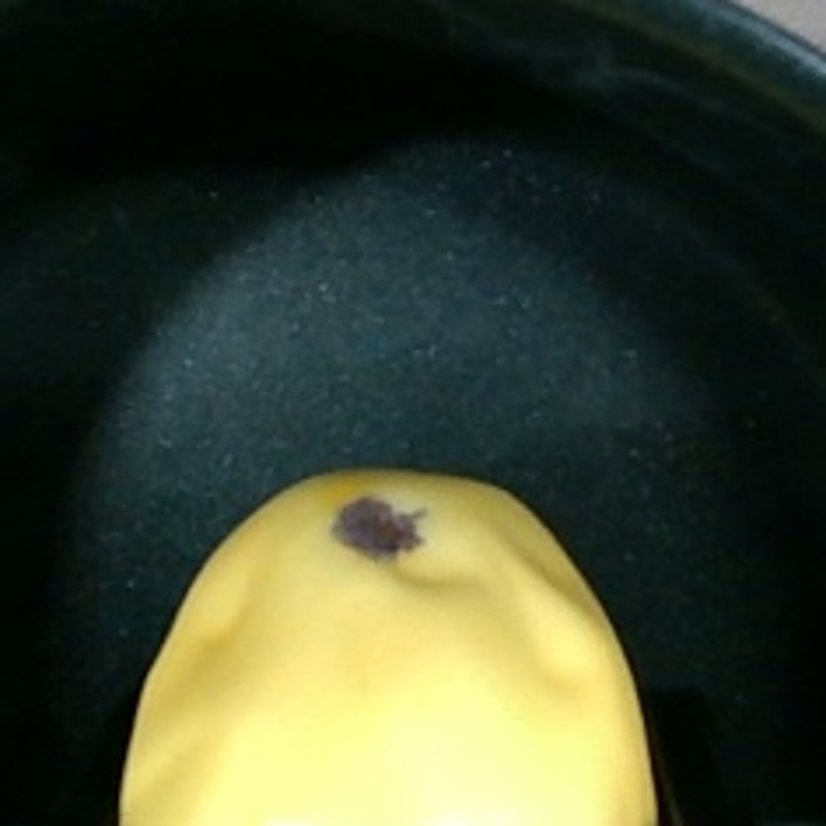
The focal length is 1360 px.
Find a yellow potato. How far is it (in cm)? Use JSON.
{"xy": [386, 813], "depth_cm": 10.7}
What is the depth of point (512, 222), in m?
0.19
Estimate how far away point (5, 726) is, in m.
0.20
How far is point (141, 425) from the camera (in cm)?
19.9
